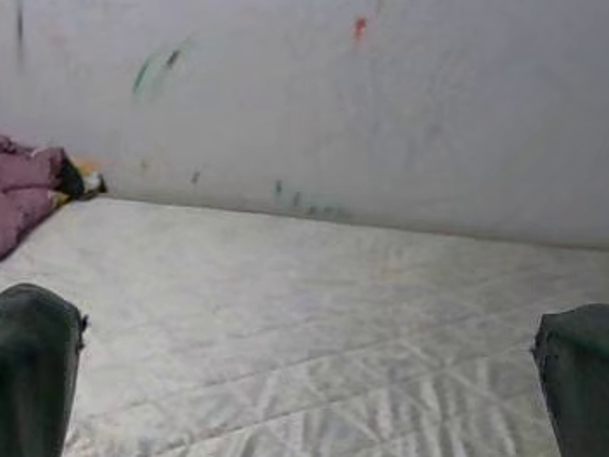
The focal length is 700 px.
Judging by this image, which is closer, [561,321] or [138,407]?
[561,321]

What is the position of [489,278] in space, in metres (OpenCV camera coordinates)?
(0.324, 0.091, 1.259)

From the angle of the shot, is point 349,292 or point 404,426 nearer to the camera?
point 404,426

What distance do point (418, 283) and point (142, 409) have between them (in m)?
0.571

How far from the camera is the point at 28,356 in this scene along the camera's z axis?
7.4 cm

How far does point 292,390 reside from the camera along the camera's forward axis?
0.877 m

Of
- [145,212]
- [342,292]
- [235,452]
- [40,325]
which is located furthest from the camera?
[145,212]

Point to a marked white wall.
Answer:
[395, 42]

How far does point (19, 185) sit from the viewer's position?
146.0cm

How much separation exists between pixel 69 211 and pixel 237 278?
0.485 metres

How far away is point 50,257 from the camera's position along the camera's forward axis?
1.239 metres

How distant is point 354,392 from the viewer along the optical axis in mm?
882

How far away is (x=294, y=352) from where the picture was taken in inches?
38.06

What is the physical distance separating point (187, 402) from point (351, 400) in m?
0.203

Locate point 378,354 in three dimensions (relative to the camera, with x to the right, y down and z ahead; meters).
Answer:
(0.103, 0.177, 0.977)

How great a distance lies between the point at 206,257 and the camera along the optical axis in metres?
1.274

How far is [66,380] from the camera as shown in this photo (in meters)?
0.089

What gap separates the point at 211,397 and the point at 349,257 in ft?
1.718
